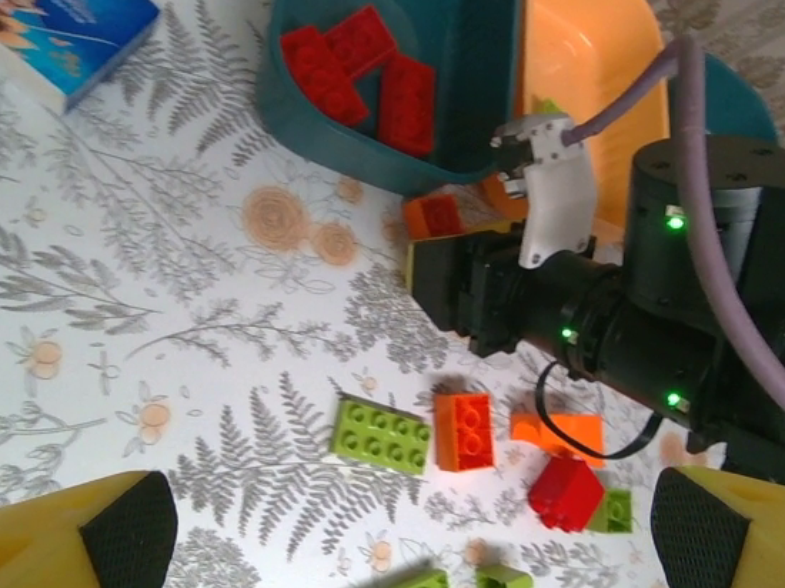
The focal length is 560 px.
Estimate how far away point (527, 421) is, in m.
0.40
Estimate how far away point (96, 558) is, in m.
0.07
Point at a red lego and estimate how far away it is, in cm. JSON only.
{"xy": [565, 494], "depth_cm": 38.0}
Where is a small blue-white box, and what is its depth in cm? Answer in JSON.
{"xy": [59, 23], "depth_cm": 26.2}
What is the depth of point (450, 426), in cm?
35.1
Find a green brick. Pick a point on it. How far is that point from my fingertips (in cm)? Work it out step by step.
Where the fingertips would meet: at (412, 495), depth ≈ 9.4 cm
Green brick: at (373, 434), depth ≈ 33.2 cm
Forward = object depth - fingertip depth = 33.2 - 9.4 = 23.8 cm
Right of the fingertips ≈ -1.9 cm
Down from the fingertips ≈ 5.1 cm
Distance = sqrt(forward^2 + right^2 + down^2) = sqrt(23.8^2 + (-1.9)^2 + 5.1^2) = 24.4 cm
